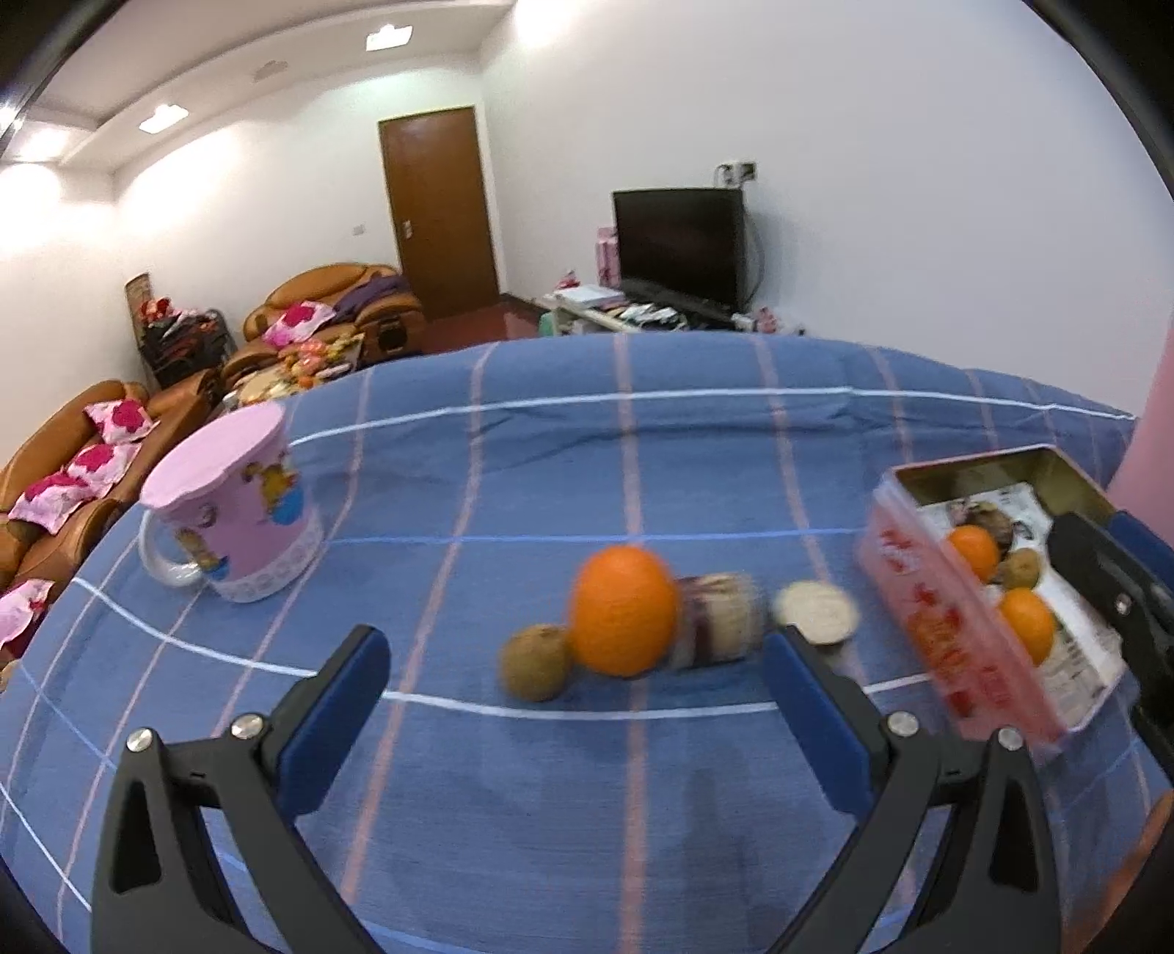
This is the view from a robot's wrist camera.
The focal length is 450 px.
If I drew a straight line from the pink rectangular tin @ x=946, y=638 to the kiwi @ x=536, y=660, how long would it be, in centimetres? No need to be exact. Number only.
16

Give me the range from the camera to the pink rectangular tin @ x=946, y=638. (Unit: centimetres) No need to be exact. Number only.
12

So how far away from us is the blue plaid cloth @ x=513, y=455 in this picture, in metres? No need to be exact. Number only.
0.26

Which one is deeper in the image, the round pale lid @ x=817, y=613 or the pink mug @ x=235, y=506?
pink mug

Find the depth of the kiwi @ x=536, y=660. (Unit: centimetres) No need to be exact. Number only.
15

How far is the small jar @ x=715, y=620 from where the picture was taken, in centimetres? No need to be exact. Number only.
14

